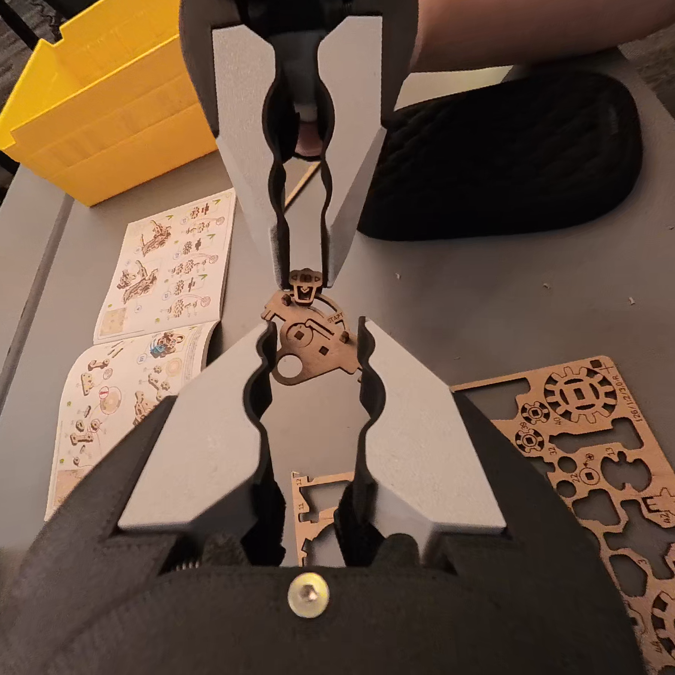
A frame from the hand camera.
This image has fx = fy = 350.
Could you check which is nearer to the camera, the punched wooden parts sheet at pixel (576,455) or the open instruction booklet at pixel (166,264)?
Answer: The punched wooden parts sheet.
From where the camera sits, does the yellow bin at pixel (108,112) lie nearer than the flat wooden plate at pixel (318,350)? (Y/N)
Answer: N.
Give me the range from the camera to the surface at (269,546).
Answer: Roughly 19 cm.
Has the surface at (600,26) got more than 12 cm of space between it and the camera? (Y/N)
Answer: Y.
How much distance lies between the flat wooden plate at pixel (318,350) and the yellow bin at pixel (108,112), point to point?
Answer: Roughly 36 cm.
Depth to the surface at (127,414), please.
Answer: Roughly 25 cm.
